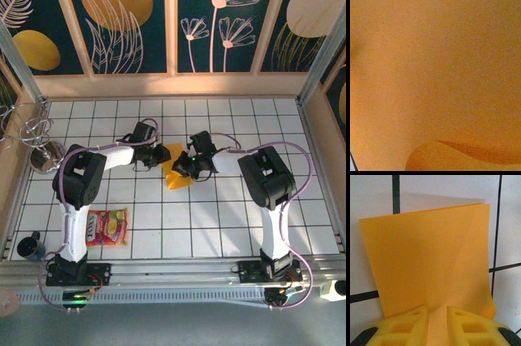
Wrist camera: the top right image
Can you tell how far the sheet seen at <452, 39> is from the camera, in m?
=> 0.06 m
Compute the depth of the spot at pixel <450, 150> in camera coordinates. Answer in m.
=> 0.07 m
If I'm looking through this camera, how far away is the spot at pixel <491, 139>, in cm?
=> 6 cm
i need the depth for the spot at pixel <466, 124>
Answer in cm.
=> 7 cm
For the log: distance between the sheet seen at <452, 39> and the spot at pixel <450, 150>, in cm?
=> 3 cm
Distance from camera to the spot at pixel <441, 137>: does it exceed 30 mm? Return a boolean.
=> true
